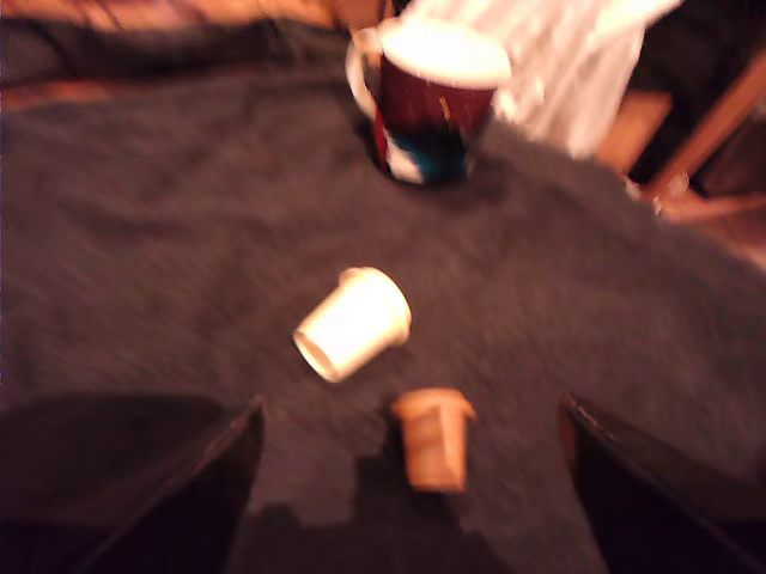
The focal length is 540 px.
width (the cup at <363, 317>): 1.3 inches
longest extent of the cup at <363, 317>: 2.0 inches
